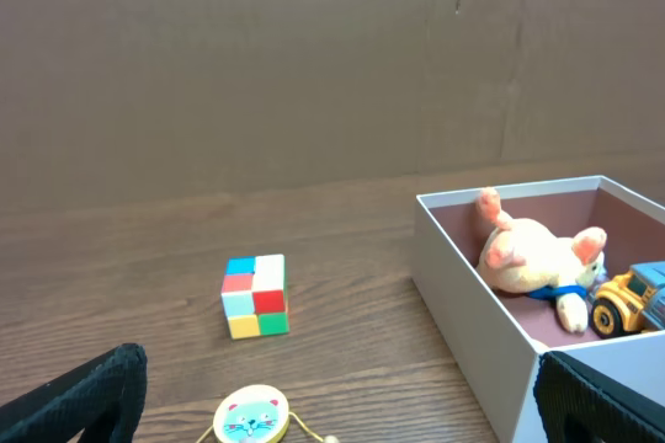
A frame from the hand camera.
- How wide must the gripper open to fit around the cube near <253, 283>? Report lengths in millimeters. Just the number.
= 50
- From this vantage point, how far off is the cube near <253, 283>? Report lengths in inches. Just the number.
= 12.7
